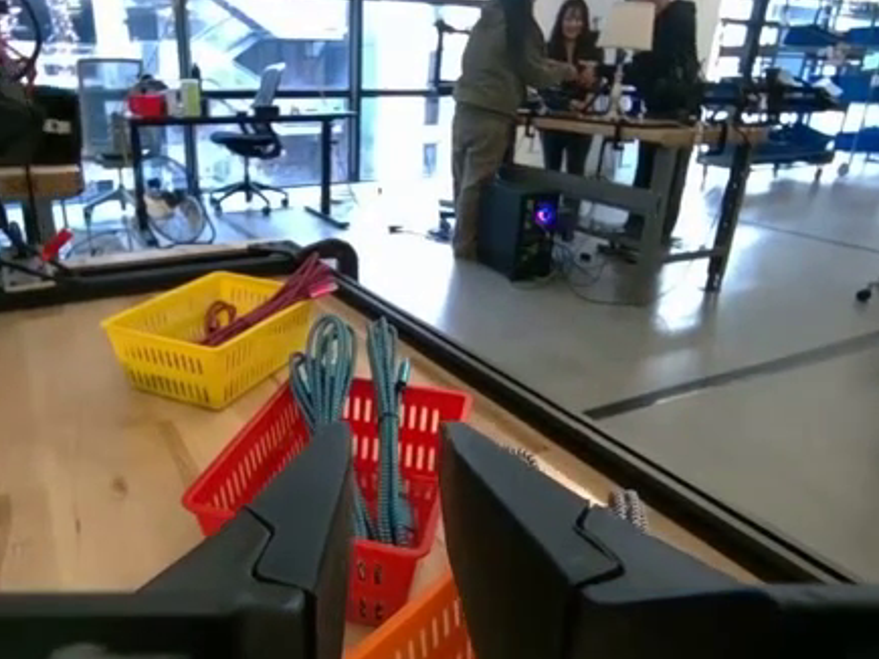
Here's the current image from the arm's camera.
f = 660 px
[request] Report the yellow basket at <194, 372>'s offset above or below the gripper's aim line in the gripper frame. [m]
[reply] down 0.127 meters
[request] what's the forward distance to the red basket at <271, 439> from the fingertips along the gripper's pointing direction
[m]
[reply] 0.222 meters
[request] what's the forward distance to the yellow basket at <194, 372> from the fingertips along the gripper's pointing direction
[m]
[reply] 0.337 meters
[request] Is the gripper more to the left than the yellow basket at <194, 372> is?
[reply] nope
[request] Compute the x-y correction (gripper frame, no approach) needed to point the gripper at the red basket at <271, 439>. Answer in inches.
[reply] left 2.0 inches / down 4.6 inches
